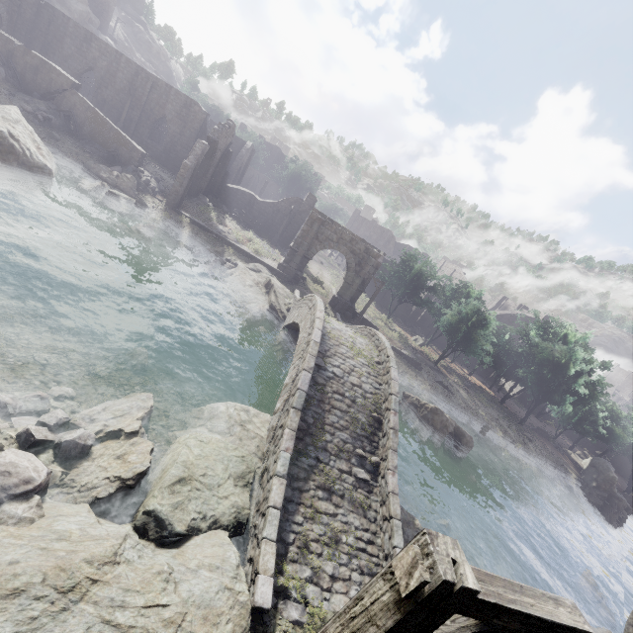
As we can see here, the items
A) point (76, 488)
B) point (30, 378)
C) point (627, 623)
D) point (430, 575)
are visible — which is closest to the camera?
point (430, 575)

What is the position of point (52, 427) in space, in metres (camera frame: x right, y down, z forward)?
(-5.93, 2.50, 7.12)

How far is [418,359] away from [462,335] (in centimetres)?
540

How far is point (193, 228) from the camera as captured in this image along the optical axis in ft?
83.4

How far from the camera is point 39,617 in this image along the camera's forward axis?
14.1 feet

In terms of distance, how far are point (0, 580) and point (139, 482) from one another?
2758 millimetres

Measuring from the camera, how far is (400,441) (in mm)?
19688

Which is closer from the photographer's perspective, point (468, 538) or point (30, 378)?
point (30, 378)

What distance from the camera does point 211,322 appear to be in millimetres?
18078

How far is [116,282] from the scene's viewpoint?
16250 millimetres

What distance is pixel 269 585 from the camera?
6.11 metres

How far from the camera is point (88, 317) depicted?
1261 cm

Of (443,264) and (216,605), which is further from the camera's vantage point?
(443,264)

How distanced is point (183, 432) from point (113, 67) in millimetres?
38419

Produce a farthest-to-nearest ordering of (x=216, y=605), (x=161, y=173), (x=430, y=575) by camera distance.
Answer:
(x=161, y=173)
(x=216, y=605)
(x=430, y=575)

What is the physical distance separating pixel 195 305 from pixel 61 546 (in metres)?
14.6

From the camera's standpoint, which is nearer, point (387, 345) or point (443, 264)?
point (387, 345)

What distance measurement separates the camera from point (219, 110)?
61062 millimetres

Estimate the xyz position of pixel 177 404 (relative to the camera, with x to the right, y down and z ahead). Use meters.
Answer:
(-4.88, 3.08, 11.12)

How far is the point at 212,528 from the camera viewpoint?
23.0ft

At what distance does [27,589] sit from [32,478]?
2.08 metres

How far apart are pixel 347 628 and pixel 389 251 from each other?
7832cm

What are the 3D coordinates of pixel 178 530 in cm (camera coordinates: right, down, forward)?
(-277, 429, 634)
